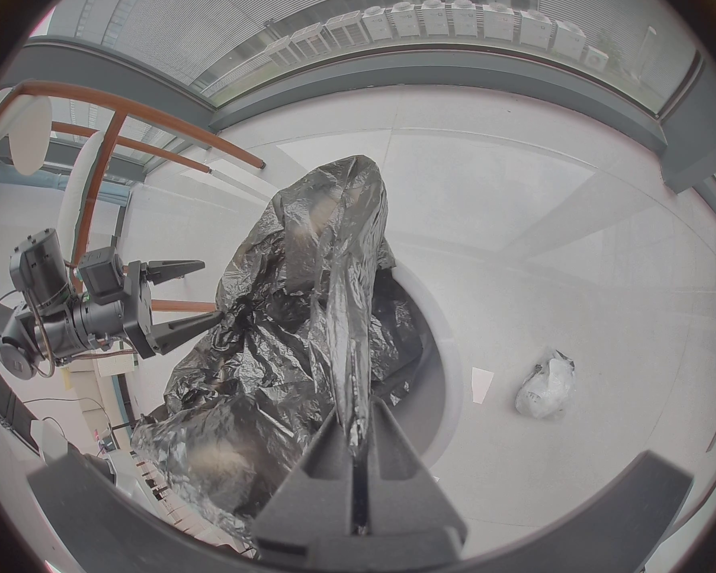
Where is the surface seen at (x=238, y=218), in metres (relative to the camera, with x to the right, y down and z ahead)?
(-0.335, -0.191, 0.527)

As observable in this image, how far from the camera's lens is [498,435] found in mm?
269

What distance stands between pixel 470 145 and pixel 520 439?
0.53 meters

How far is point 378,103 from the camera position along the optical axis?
1.213ft

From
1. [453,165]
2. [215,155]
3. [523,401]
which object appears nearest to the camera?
[523,401]

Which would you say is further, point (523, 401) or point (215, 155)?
point (215, 155)

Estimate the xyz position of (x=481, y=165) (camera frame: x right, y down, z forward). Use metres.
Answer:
(0.208, -0.208, 0.295)

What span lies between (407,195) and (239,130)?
0.67 meters

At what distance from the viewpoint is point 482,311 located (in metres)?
0.30

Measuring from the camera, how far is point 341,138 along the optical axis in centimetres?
40.3

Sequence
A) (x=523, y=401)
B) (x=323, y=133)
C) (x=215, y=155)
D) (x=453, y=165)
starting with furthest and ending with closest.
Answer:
(x=215, y=155) → (x=323, y=133) → (x=453, y=165) → (x=523, y=401)

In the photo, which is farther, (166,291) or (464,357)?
(166,291)

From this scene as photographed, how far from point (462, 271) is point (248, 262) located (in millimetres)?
297

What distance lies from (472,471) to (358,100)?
2.671 feet

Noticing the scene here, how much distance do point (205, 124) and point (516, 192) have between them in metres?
1.03

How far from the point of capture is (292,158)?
0.46 meters

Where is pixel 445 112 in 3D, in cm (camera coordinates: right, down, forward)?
(16.7, -33.8, 31.6)

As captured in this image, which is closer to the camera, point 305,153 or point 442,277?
point 442,277

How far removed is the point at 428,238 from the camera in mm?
332

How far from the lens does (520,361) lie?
0.27 m

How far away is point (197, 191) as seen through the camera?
26.00 inches

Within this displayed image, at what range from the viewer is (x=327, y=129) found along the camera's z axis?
41.9 cm

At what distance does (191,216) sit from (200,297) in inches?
13.45
